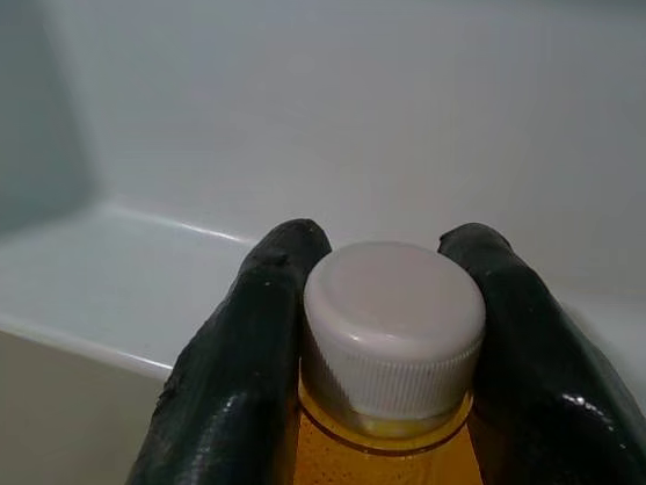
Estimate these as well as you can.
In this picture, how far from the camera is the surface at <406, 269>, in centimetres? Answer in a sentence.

The z-distance from the camera to the surface at <406, 269> is 7.5 centimetres.

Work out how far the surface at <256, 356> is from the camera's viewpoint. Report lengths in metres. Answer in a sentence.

From the viewpoint of this photo, the surface at <256, 356> is 0.062 metres away.

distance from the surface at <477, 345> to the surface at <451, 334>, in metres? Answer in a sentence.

Going straight from the surface at <477, 345> to the surface at <451, 334> covers 0.005 metres.

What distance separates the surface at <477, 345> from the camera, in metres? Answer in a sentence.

From where the picture was taken, the surface at <477, 345> is about 0.066 metres away.

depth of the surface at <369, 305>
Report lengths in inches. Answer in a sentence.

Looking through the camera, the surface at <369, 305> is about 2.7 inches away.

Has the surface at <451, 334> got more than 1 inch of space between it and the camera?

yes

